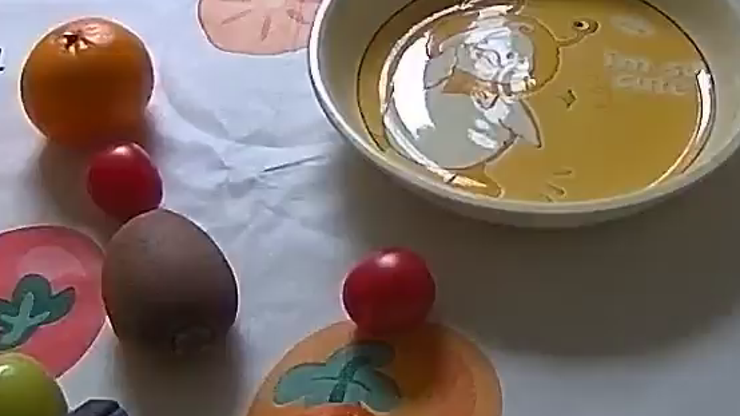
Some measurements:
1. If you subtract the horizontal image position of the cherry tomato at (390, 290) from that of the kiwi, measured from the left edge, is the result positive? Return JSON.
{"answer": "no"}
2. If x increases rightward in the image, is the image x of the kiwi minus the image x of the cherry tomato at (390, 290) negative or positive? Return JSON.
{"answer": "negative"}
